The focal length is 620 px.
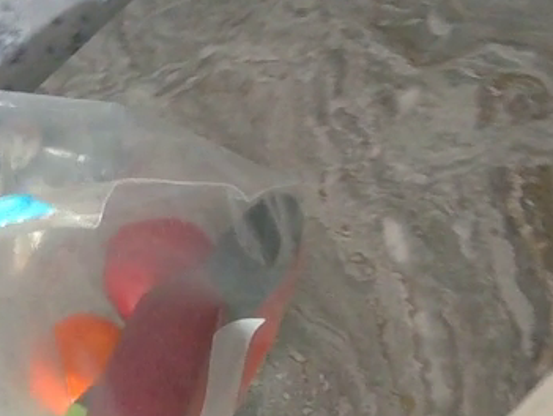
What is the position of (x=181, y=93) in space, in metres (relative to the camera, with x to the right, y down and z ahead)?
(-0.082, -0.098, 0.533)

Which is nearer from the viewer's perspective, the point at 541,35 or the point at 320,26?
the point at 541,35

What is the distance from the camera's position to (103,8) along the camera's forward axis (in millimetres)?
706

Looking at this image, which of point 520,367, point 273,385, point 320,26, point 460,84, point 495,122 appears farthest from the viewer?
point 320,26

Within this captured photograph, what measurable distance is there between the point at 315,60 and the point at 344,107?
6.1 centimetres

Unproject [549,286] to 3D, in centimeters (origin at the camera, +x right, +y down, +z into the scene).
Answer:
(14.1, 4.0, 31.7)

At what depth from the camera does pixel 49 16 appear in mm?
674

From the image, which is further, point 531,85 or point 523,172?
point 531,85

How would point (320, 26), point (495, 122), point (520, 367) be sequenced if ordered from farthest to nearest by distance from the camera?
point (320, 26)
point (495, 122)
point (520, 367)

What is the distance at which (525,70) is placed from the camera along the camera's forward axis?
0.40m

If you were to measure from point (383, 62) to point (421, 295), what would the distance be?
0.19 m

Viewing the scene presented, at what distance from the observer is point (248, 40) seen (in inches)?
21.09

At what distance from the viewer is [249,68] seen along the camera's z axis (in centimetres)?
51.3

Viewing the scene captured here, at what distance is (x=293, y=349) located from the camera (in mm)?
357

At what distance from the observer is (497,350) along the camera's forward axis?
0.31 metres

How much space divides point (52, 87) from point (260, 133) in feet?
0.92

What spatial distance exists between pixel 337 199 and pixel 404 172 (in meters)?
0.05

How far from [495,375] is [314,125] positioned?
0.22 meters

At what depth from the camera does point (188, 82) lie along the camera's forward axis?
537mm

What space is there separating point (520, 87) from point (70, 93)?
0.42m

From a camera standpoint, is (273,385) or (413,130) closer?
(273,385)

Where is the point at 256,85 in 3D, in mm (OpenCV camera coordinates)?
(-17, -98, 499)

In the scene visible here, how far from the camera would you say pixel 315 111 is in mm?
455
